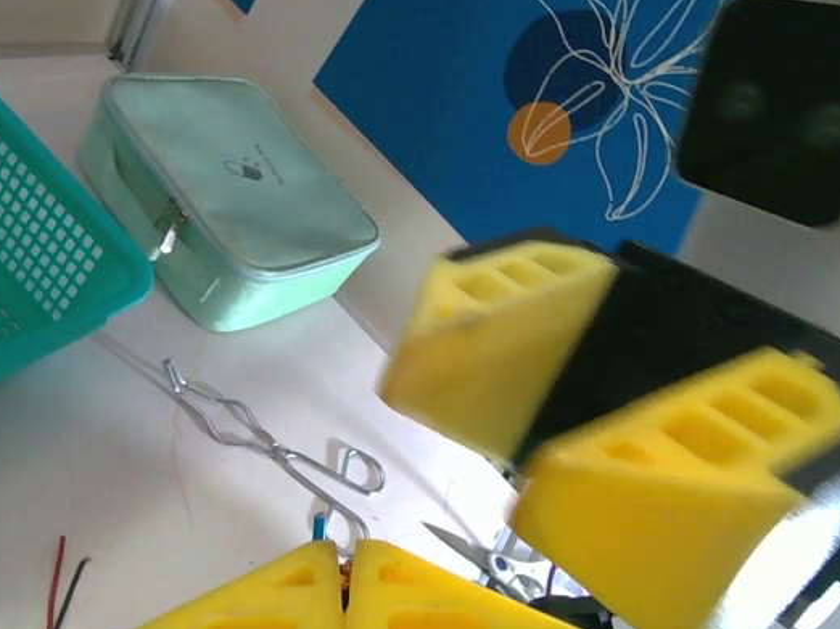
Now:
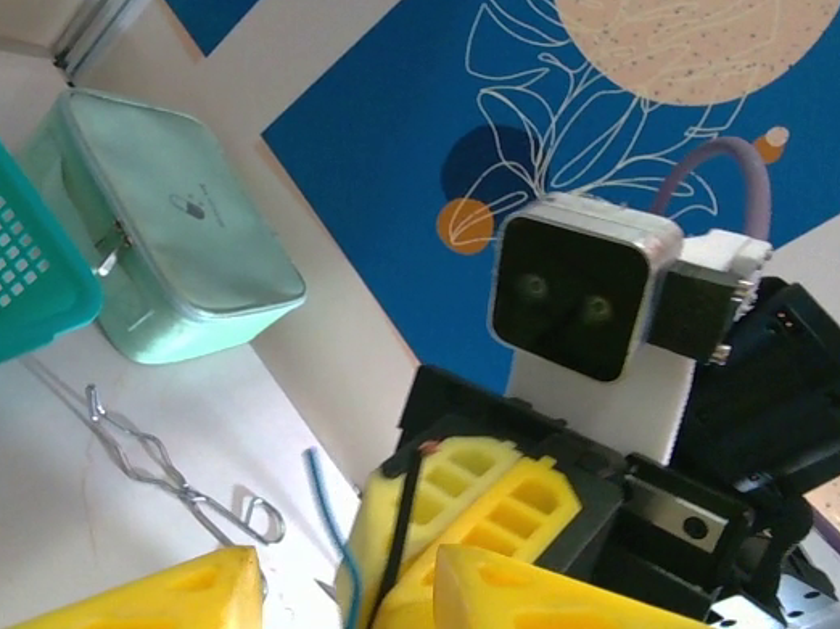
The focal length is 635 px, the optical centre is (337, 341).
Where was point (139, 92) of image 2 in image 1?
[192, 66]
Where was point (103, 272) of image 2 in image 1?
[166, 249]
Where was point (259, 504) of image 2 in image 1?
[355, 455]
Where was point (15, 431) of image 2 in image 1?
[103, 411]
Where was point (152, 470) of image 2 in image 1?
[240, 433]
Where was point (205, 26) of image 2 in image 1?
out of view
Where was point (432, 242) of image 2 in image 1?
[505, 157]
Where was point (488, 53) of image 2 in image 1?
out of view
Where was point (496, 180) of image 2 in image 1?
[566, 75]
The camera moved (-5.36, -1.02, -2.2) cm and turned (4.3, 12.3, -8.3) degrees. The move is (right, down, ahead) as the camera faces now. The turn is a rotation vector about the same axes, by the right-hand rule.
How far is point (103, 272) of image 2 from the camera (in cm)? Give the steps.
Match in image 1: (166, 249)
Lens distortion: small
With the camera's turn undone = (166, 249) rotated by (-4.3, -12.3, 8.3) degrees = (25, 256)
Disparity in x = 25 - 103 = -78 px
Pixels from centre = 25 - 337 = -312 px
Depth = (focal length * move right - pixels from centre * move ahead) / disparity = (635 * (-5.36) - (-312) * (-2.2)) / (-78) = (-3403.6 - 686.4) / (-78) = -4090 / (-78) = 52.4 cm
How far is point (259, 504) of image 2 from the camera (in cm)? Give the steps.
Match in image 1: (355, 455)
Lens distortion: small
With the camera's turn undone = (355, 455) rotated by (-4.3, -12.3, 8.3) degrees = (196, 499)
Disparity in x = 196 - 259 = -63 px
Pixels from centre = 196 - 337 = -141 px
Depth = (focal length * move right - pixels from centre * move ahead) / disparity = (635 * (-5.36) - (-141) * (-2.2)) / (-63) = (-3403.6 - 310.2) / (-63) = -3713.8 / (-63) = 58.9 cm
